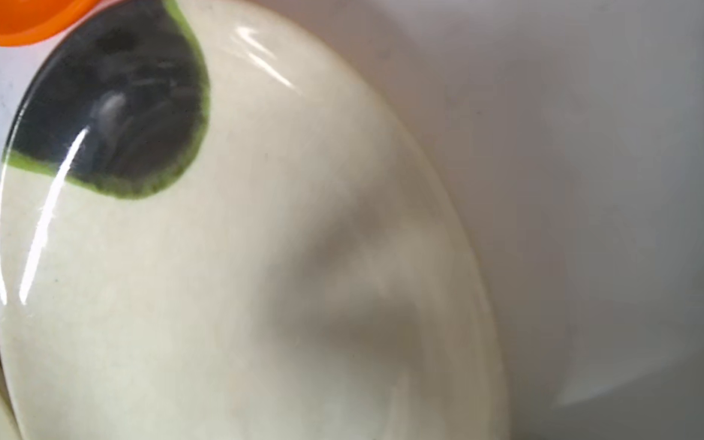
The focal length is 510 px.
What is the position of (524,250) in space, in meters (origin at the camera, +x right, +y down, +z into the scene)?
(0.032, 0.005, 0.095)

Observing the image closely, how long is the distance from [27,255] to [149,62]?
0.072 meters

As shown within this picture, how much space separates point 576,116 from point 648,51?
0.014 metres

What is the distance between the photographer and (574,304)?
9.2 centimetres

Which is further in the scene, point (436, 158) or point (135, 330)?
point (135, 330)

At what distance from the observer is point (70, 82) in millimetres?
125

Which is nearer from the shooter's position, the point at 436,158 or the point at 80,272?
the point at 436,158

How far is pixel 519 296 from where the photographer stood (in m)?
0.097

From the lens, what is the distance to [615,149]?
8.4 centimetres

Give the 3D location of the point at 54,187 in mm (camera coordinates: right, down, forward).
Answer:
(-82, -9, 138)

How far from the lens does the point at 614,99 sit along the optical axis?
0.083m

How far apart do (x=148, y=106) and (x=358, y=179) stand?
57 millimetres

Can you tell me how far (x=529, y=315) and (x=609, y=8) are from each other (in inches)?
2.04

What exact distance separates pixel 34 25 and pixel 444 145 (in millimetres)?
110

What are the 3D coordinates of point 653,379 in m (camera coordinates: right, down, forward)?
(0.051, 0.025, 0.088)

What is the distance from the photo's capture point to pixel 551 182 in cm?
9.0

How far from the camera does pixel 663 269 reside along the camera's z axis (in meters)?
0.085

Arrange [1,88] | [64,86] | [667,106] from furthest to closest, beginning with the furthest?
[1,88] → [64,86] → [667,106]

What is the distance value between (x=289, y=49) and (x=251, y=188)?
3.2 centimetres

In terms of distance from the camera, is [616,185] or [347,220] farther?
[347,220]

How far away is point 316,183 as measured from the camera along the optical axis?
107 millimetres

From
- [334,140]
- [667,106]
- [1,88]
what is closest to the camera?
[667,106]

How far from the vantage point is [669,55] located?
0.078m
